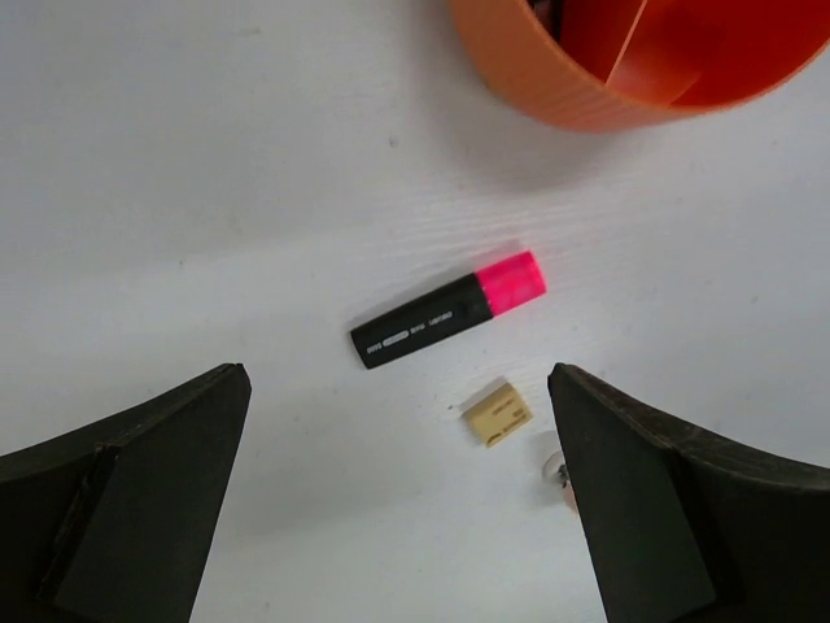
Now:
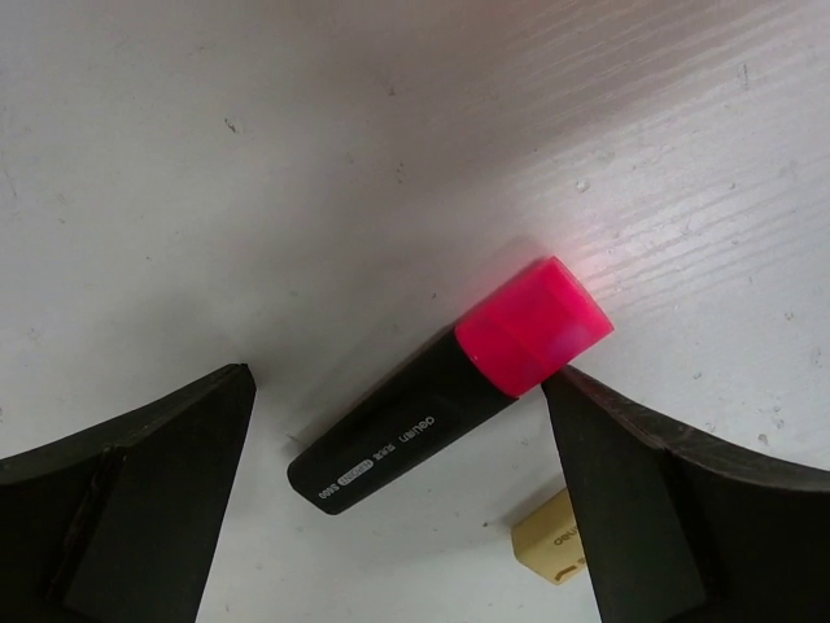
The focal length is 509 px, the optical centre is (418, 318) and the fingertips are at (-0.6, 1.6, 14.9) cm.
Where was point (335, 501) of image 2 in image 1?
[374, 358]
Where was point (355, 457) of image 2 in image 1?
[399, 328]
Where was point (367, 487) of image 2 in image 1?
[397, 352]
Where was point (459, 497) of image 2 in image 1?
[440, 383]
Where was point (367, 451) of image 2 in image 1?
[407, 325]
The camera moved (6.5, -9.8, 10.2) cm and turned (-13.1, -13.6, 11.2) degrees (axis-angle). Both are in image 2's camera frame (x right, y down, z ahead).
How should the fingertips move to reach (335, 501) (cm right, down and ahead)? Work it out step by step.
Match in image 1: (374, 358)
Lens distortion: small
With the camera's turn undone = (374, 358) rotated by (13.1, 13.6, -11.2) degrees = (493, 237)
Disparity in y = 237 − 501 = -264 px
Pixels from centre = 237 − 318 = -81 px
Depth = (focal length × move down − pixels from centre × move ahead) ÷ disparity = (509 × (-9.8) − (-81) × 10.2) ÷ (-264) = (-4988.2 − (-826.2)) ÷ (-264) = -4162 ÷ (-264) = 15.8 cm
Right of the camera = (x − centre x) × depth ÷ focal length = (335 − 418) × 15.8 ÷ 509 = -2.6 cm
Down from the camera = (y − centre y) × depth ÷ focal length = (501 − 318) × 15.8 ÷ 509 = 5.7 cm
Offset = (right, down, depth) − fingertips = (-2.6, 5.7, 15.8) − (-0.6, 1.6, 14.9) = (-2.0, 4.1, 0.9) cm
Would the fingertips close on that exact spot? no
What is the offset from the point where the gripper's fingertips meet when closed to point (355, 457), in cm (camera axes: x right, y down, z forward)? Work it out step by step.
Match in image 1: (399, 328)
Lens distortion: small
With the camera's turn undone = (399, 328) rotated by (13.1, 13.6, -11.2) degrees = (513, 201)
Disparity in y = 201 − 457 = -256 px
Pixels from centre = 201 − 318 = -117 px
Depth = (focal length × move down − pixels from centre × move ahead) ÷ disparity = (509 × (-9.8) − (-117) × 10.2) ÷ (-256) = (-4988.2 − (-1193.4)) ÷ (-256) = -3794.8 ÷ (-256) = 14.8 cm
Right of the camera = (x − centre x) × depth ÷ focal length = (355 − 418) × 14.8 ÷ 509 = -1.8 cm
Down from the camera = (y − centre y) × depth ÷ focal length = (457 − 318) × 14.8 ÷ 509 = 4.0 cm
Offset = (right, down, depth) − fingertips = (-1.8, 4.0, 14.8) − (-0.6, 1.6, 14.9) = (-1.2, 2.4, -0.1) cm
Would the fingertips close on that exact spot? maybe
